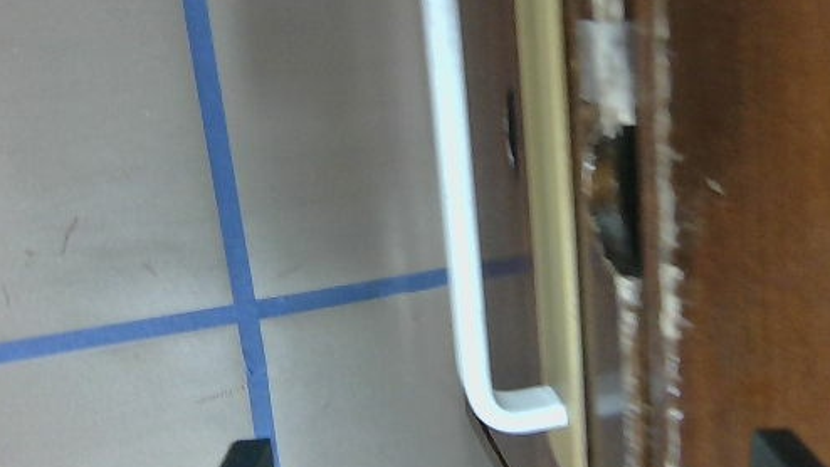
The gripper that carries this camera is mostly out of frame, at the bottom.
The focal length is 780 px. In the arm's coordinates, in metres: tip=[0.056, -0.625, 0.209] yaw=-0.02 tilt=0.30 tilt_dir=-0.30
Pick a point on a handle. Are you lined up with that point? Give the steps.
Handle: pixel (533, 409)
Where the gripper would land: (341, 205)
Offset right in the picture: about 0.035 m
Offset up in the picture: about -0.031 m
Picture right, in the arm's axes = (cos(yaw), sin(yaw)) = (cos(-0.02), sin(-0.02)) = (1.000, -0.020)
Picture up, in the arm's axes = (-sin(yaw), cos(yaw)) = (0.020, 1.000)
Move = offset right * picture right + offset up * picture up = 0.035 * (1.000, -0.020) + (-0.031) * (0.020, 1.000) = (0.034, -0.032) m
Target = tip + move = (0.056, -0.625) + (0.034, -0.032) = (0.090, -0.657) m
Distance to move = sqrt(0.034^2 + (-0.032)^2) = 0.047 m
Lined up (within 0.02 m)? 0.047 >= 0.02, so no
